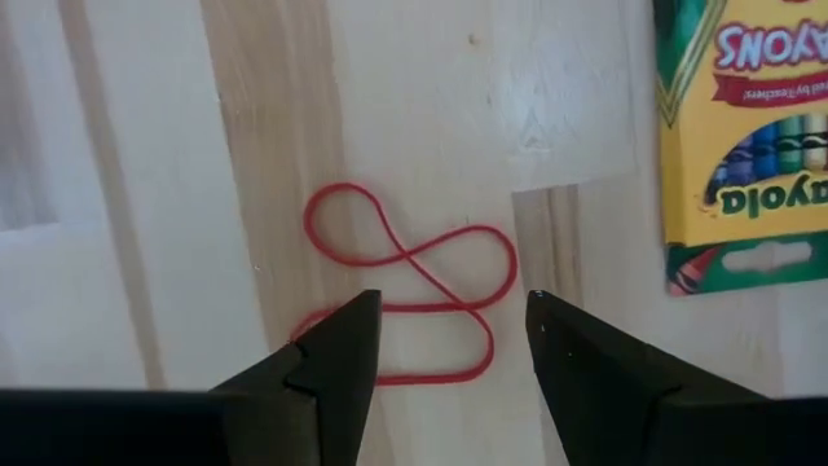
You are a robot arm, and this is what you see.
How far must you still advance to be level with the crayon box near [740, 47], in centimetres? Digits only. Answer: 4.0
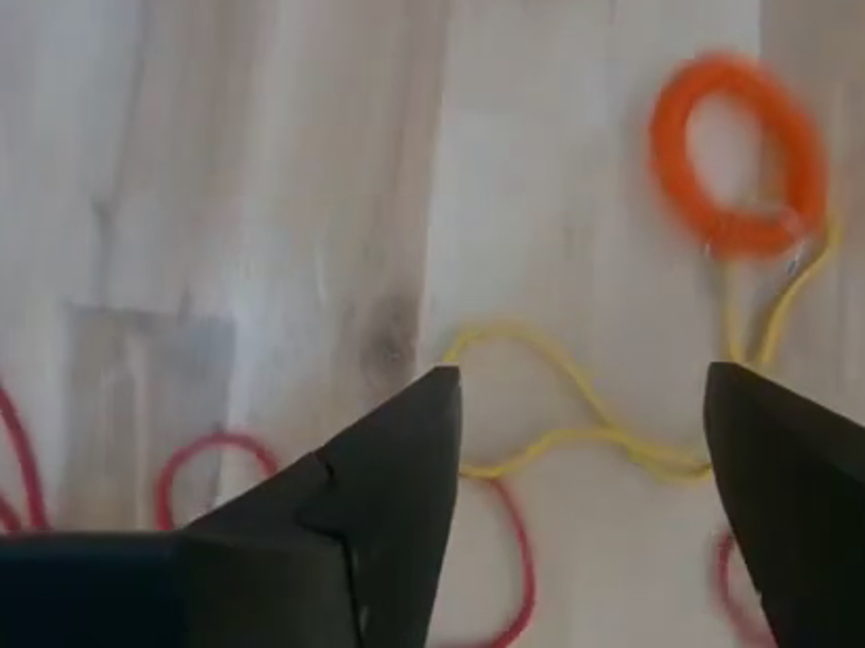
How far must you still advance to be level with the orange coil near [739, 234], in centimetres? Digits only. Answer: 7.3
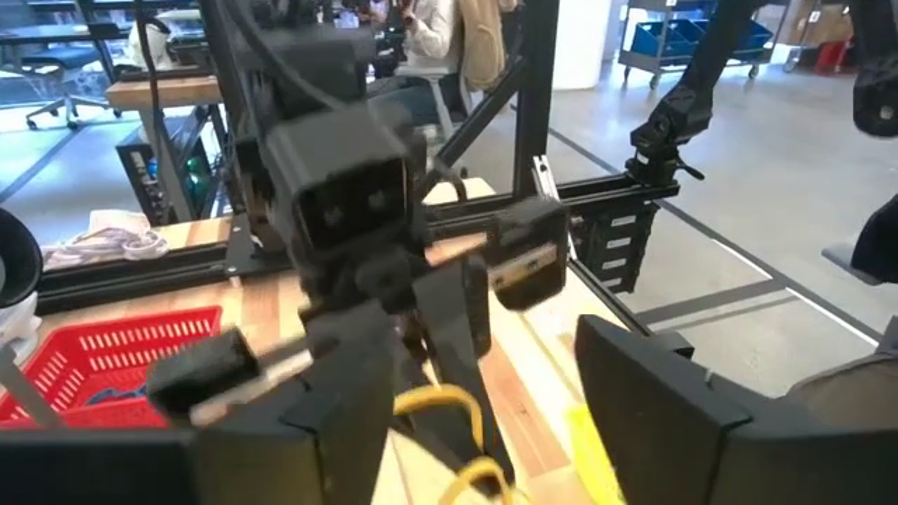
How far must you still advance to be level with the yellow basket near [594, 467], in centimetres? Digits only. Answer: 14.1
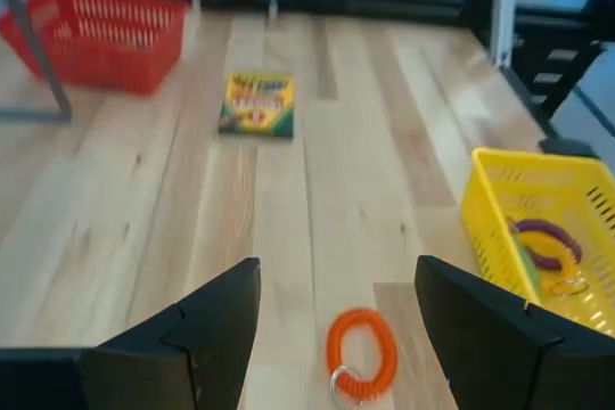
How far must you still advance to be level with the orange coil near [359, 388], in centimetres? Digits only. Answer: 7.3
